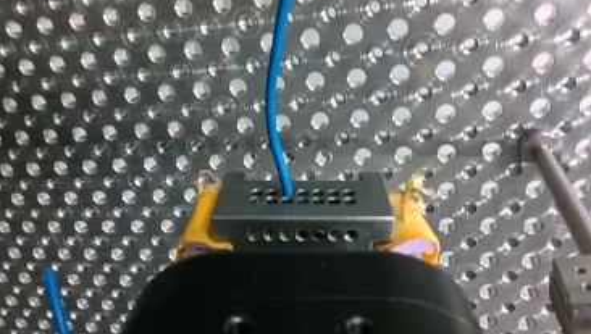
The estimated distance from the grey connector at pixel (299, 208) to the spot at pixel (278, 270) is 34 millimetres.
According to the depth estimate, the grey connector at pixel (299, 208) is 114 millimetres from the camera.
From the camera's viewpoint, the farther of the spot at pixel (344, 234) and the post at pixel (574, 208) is the post at pixel (574, 208).
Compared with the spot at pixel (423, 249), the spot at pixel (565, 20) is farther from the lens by 87 millimetres.
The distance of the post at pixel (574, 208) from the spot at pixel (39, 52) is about 264 millimetres.
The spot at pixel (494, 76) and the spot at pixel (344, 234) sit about 140 millimetres from each other.
